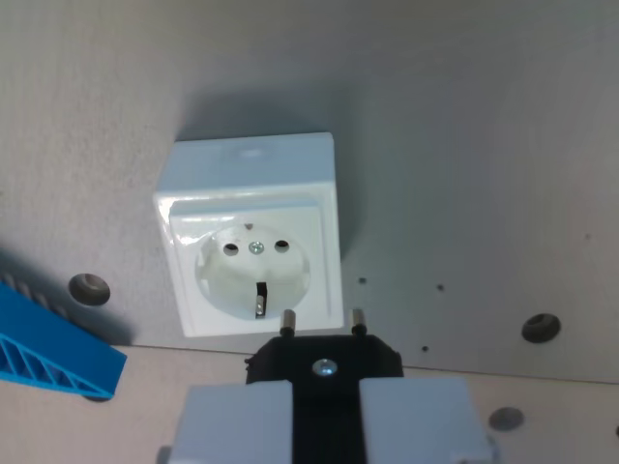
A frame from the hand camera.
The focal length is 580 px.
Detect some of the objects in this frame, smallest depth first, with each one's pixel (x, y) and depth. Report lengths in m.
- white power socket: [250, 227], 0.199 m
- blue plastic part: [39, 348], 0.248 m

